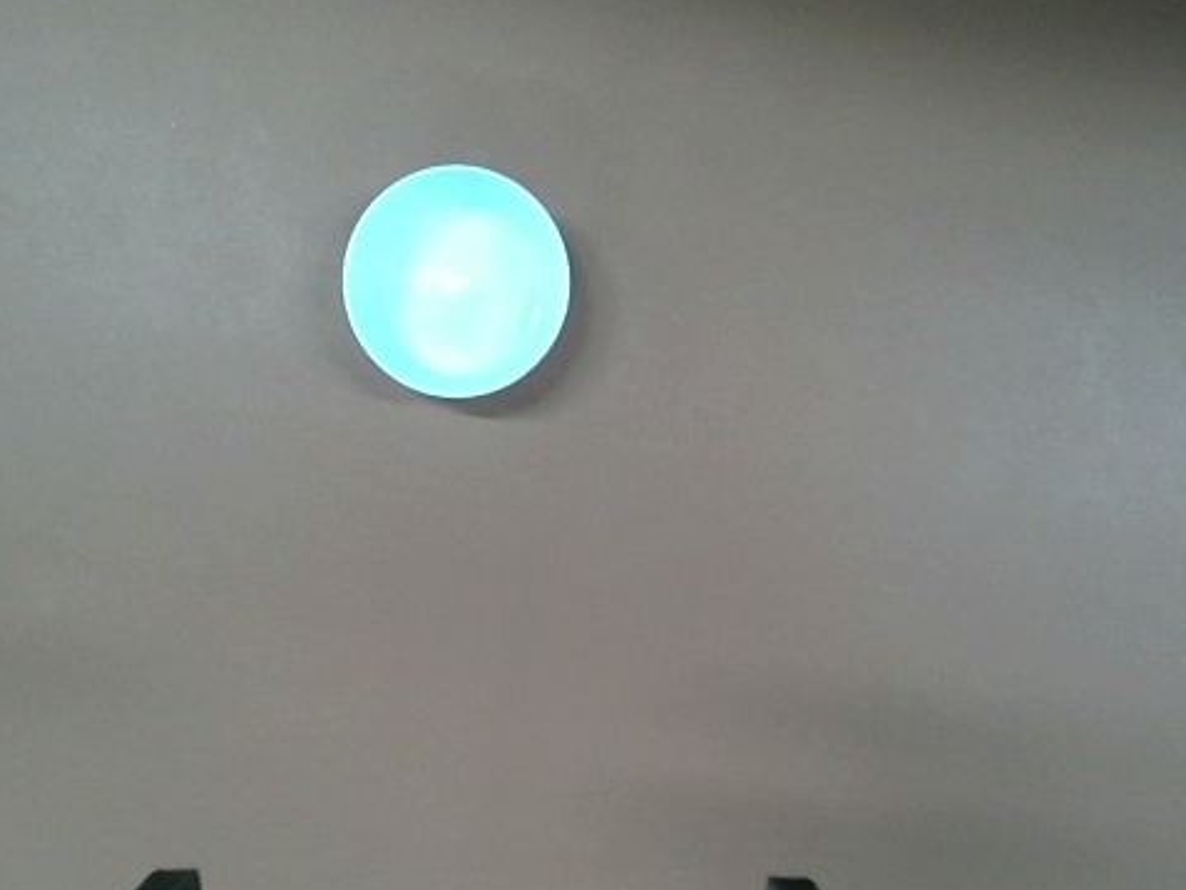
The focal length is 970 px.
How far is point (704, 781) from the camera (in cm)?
57.1
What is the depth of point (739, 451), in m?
0.550
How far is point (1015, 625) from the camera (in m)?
0.557
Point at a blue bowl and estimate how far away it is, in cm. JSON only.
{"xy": [458, 269], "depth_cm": 53.1}
